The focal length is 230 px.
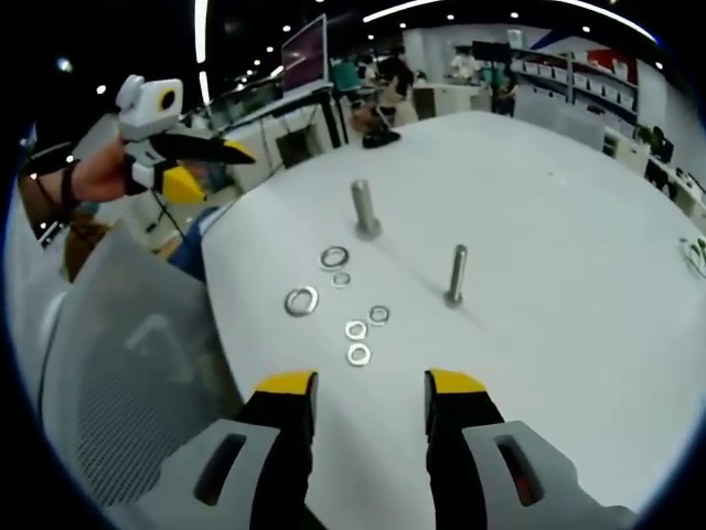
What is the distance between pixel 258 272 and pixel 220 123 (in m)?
4.715

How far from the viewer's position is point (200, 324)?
0.253m

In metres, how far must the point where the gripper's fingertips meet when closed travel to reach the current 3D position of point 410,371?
0.048

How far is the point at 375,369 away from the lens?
0.166 m

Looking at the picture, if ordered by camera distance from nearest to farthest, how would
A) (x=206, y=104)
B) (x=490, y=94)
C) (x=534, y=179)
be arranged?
(x=534, y=179) → (x=490, y=94) → (x=206, y=104)

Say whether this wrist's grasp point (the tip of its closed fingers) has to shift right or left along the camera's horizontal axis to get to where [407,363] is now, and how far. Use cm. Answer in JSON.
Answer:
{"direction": "right", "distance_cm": 3.1}

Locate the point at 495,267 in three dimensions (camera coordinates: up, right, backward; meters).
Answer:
(0.002, 0.134, -0.207)

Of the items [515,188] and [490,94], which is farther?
[490,94]

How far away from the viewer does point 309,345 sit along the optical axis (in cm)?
19.0

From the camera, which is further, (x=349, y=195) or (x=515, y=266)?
(x=349, y=195)

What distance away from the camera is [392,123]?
1.805m

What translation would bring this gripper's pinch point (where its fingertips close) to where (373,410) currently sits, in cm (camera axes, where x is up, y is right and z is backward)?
(-3.6, 0.5, -1.8)

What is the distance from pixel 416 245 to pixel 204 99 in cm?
508.4

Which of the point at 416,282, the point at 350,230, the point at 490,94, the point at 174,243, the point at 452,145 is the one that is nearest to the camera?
the point at 416,282

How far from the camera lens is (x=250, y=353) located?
192 millimetres

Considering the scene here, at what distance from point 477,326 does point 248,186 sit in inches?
95.43

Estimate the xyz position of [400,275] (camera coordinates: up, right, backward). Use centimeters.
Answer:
(-0.5, 3.9, -22.4)

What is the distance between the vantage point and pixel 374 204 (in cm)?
32.4

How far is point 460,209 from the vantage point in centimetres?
28.2

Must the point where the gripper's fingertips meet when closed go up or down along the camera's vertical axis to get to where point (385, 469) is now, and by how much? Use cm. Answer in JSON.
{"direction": "down", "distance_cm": 6.8}

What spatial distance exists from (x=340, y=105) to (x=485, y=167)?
192.0 cm

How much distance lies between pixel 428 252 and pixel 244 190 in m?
2.373

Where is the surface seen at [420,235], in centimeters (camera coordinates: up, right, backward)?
(3.9, 6.8, -25.9)

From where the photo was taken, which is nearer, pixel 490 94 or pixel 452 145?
pixel 452 145

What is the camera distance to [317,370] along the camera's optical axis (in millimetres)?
173

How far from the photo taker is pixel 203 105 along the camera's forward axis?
9.324 ft

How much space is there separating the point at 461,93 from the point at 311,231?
3.043 metres
